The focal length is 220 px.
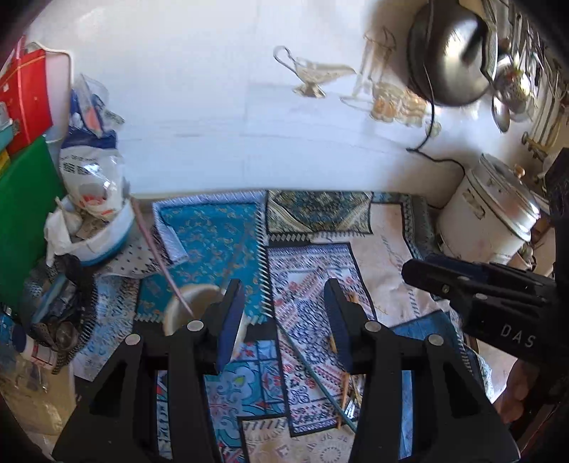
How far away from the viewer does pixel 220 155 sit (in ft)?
1.21

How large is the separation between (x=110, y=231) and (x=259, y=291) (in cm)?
26.5

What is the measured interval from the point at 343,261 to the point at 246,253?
0.610 feet

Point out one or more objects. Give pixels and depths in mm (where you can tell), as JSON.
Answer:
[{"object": "white cup", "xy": [204, 300], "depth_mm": 238}, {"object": "patterned cloth", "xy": [313, 271], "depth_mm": 389}, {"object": "pink chopstick", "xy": [171, 282]}]

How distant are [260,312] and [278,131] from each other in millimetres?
301

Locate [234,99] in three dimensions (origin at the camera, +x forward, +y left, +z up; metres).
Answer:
(0.297, 0.081, 0.207)

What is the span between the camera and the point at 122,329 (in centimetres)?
24.9

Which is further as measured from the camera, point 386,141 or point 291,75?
point 386,141

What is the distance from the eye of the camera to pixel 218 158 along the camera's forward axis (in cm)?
37.3

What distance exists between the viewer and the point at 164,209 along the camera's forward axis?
1.304ft

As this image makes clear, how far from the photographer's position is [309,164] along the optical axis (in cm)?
40.8

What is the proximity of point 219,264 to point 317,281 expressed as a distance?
17.4 cm

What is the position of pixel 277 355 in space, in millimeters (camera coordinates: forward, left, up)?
(278, 11, -182)

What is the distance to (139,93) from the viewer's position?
24.7cm

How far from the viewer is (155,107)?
0.900 feet

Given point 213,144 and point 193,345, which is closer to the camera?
point 193,345

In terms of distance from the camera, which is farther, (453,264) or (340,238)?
(340,238)

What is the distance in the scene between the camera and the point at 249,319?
1.021 ft
